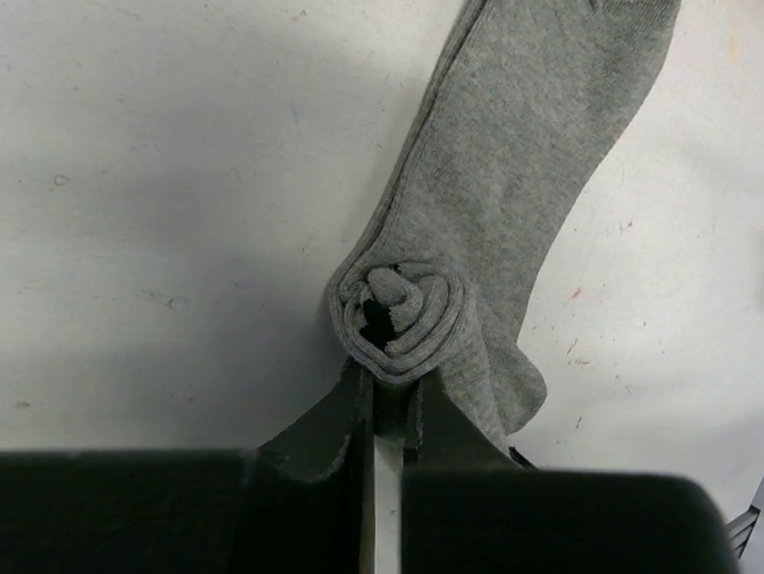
**Question:** does the grey sock at [547, 68] fall within 9 inches of gripper tips
Answer in JSON.
**Answer:** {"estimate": true}

